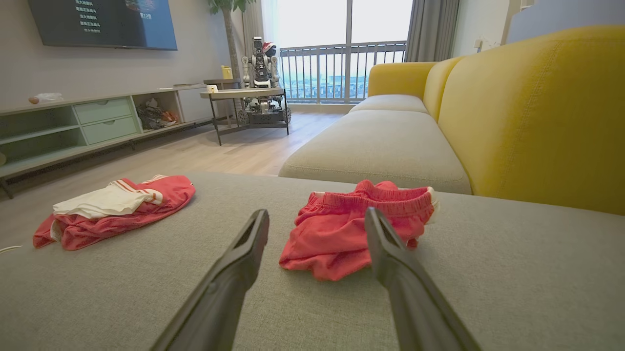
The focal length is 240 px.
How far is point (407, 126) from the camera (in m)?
1.085
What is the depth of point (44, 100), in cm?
156.4
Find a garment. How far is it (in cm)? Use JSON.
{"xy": [342, 229], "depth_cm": 24.9}
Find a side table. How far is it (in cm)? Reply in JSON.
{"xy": [241, 92], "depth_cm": 212.1}
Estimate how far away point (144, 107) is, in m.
2.380
